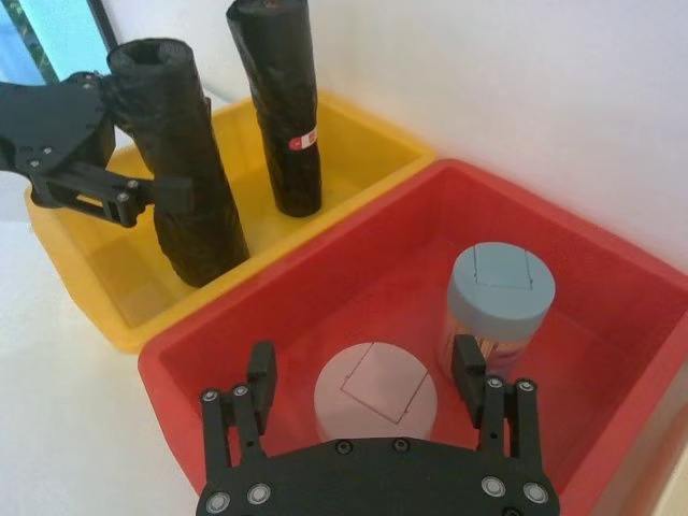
- How far from the camera would you say point (251, 33) is? (in centimetres) Reply in plain English.
- Point (251, 33) lies at roughly 24.5 centimetres from the camera.
- I need to know which is nearer the camera, point (280, 344) or point (622, 454). Reply in plain English.
- Between point (280, 344) and point (622, 454), the one that comes first in depth is point (622, 454).
- Range to point (633, 202)? (in centimetres) Reply in plain English.
- The distance from the camera to point (633, 202) is 23.8 centimetres.
- If you measured straight from point (608, 264) to point (192, 370) with a ruler, what would you get? (in centimetres) Reply in plain English.
- Point (608, 264) and point (192, 370) sit about 23.5 centimetres from each other.
- Can you tell how far point (132, 247) is from the camera? (in centimetres) Reply in plain English.
- From the viewpoint of this photo, point (132, 247) is 33.3 centimetres away.
- Estimate depth: point (192, 370). (in centimetres) Reply in plain English.
- Point (192, 370) lies at roughly 21.6 centimetres from the camera.
- Compute the depth of point (608, 264) in camera coordinates. (in centimetres) Reply in plain English.
- The depth of point (608, 264) is 23.8 centimetres.
